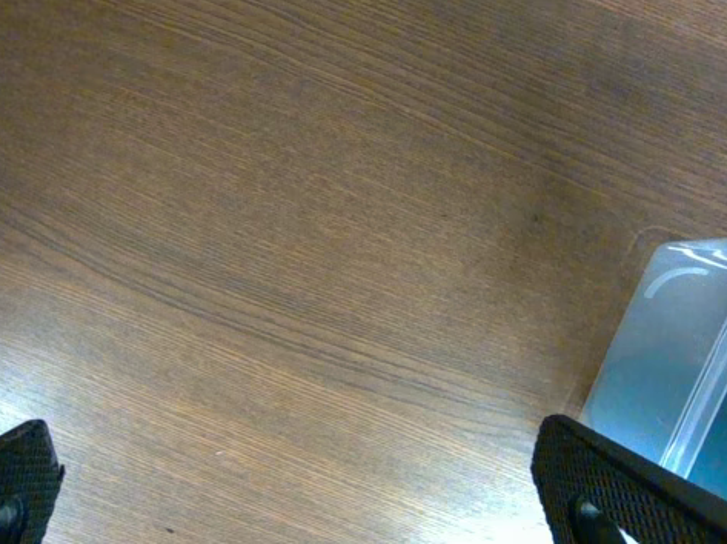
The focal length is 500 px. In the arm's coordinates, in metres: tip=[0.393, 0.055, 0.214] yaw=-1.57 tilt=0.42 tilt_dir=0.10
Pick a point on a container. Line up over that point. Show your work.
Container: pixel (690, 395)
Spot straight below the gripper: (312, 307)
Offset right in the picture ≈ 0.164 m
Offset up in the picture ≈ -0.022 m
Picture right, in the arm's axes = (cos(yaw), sin(yaw)) = (cos(-1.57), sin(-1.57)) = (0.001, -1.000)
Picture up, in the arm's axes = (-sin(yaw), cos(yaw)) = (1.000, 0.001)
Move = offset right × picture right + offset up × picture up = 0.164 × (0.001, -1.000) + (-0.022) × (1.000, 0.001) = (-0.022, -0.164) m
Goal = tip + move = (0.393, 0.055) + (-0.022, -0.164) = (0.371, -0.109) m
Distance to move = √((-0.022)² + (-0.164)²) = 0.165 m
Lined up to begin with (within 0.02 m)? 0.165 ≥ 0.02, so no
